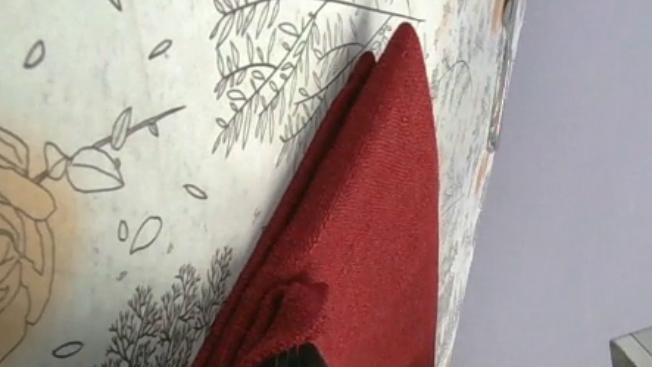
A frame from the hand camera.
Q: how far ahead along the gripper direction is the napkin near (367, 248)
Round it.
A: About 4 centimetres.
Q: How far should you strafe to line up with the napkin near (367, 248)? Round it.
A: 2 centimetres to the right.
